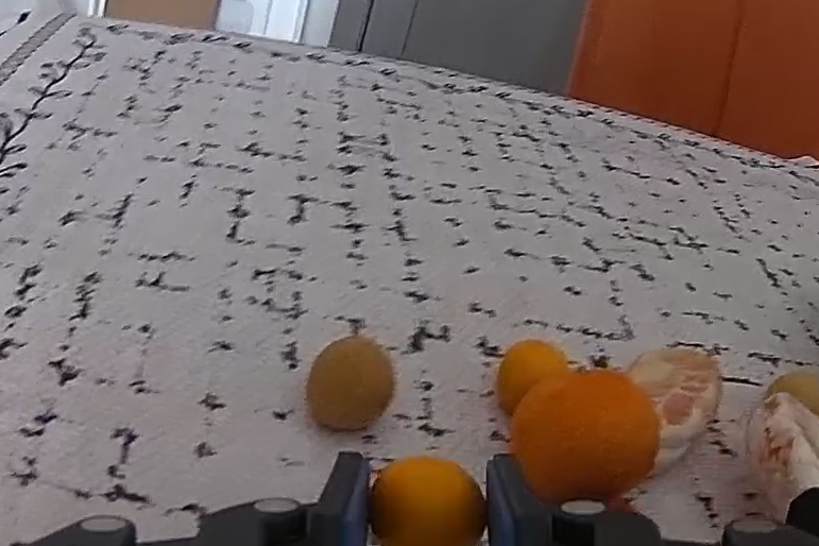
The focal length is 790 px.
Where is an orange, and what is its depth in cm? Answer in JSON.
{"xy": [584, 437], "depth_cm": 20.8}
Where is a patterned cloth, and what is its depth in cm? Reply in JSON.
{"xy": [58, 297], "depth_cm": 23.0}
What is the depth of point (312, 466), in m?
0.209
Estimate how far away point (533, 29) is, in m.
1.719
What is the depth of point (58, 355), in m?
0.211
